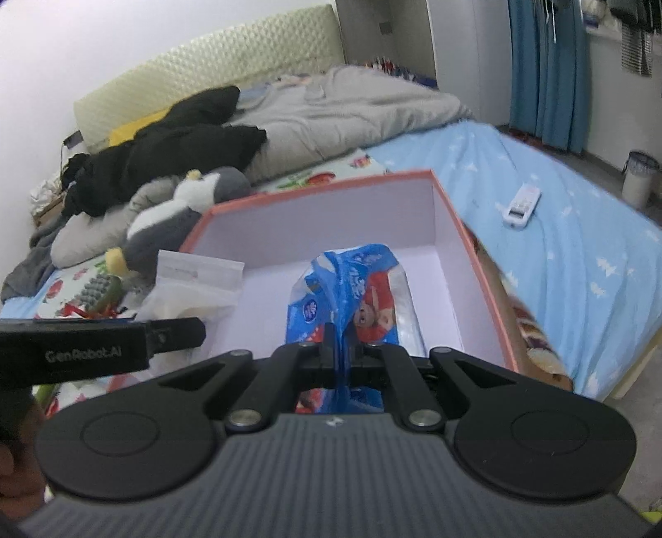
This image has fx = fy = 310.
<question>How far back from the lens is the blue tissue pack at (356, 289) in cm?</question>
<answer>about 14.1 cm</answer>
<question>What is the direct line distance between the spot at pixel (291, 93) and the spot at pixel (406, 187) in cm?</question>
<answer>about 85.4 cm</answer>
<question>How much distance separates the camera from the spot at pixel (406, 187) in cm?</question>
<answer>about 36.8 cm</answer>
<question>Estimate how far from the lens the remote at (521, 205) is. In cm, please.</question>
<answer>about 44.1 cm</answer>
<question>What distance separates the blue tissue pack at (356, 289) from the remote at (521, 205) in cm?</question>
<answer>about 43.7 cm</answer>
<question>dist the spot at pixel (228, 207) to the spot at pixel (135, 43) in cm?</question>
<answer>about 192.7 cm</answer>
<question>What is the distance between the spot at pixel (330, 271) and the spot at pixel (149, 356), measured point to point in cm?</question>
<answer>about 9.6 cm</answer>
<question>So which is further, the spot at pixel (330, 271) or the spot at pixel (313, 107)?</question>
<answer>the spot at pixel (313, 107)</answer>
